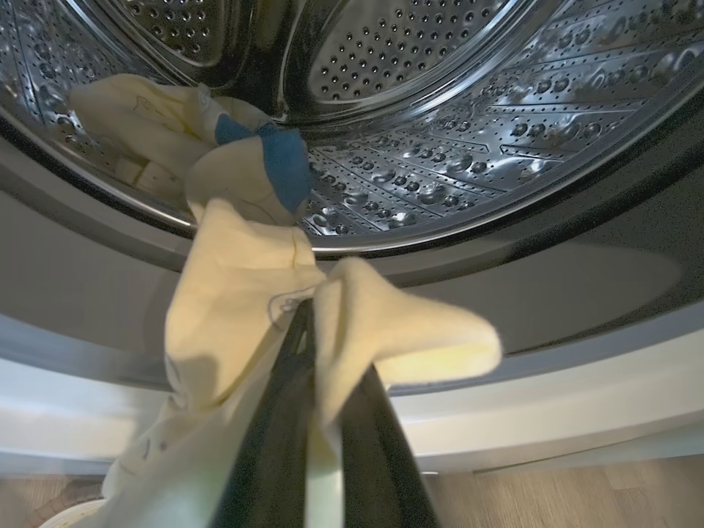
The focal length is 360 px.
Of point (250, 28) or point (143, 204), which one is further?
point (250, 28)

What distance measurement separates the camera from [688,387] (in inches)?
7.23

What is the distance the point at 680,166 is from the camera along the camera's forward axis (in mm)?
143

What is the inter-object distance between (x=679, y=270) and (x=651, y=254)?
0.01 m

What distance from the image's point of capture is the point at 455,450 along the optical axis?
23.3 cm

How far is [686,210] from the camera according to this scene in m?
0.14

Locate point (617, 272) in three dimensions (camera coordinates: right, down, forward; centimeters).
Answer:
(10.7, 0.3, 14.9)

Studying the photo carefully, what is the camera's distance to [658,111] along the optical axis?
15.8cm

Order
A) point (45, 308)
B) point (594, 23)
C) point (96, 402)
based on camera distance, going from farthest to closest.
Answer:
1. point (594, 23)
2. point (96, 402)
3. point (45, 308)

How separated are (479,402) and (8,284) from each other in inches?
8.81

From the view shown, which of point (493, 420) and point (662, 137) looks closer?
point (662, 137)

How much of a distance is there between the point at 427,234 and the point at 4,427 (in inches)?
9.58

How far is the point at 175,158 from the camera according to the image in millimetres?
250

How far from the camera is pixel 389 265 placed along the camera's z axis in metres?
0.21

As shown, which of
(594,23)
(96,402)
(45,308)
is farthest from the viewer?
(594,23)

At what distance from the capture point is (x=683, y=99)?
0.15 m

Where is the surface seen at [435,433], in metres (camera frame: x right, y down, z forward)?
(0.052, 0.107, 0.231)

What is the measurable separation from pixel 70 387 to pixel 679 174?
26.6 cm

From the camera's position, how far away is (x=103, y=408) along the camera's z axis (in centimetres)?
17.4

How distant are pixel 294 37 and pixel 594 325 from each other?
0.37 m

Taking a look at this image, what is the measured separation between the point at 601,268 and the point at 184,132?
0.28 meters

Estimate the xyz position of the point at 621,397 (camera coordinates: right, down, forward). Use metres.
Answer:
(0.141, 0.070, 0.195)

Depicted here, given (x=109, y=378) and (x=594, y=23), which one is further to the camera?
(x=594, y=23)
